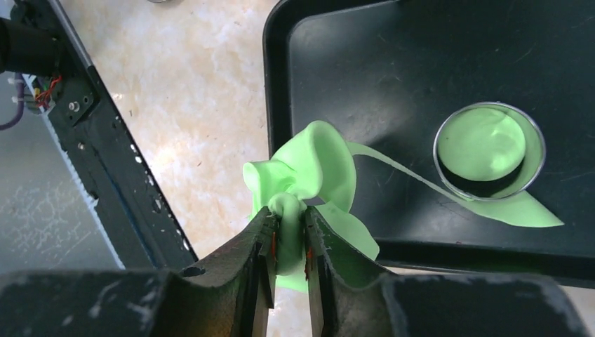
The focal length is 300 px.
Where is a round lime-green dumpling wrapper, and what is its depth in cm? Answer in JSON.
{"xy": [482, 147], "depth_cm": 24.1}
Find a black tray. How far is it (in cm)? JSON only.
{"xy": [377, 64], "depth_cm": 26.6}
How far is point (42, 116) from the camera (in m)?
0.445
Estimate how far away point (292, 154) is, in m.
0.150
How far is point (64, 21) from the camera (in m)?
0.406
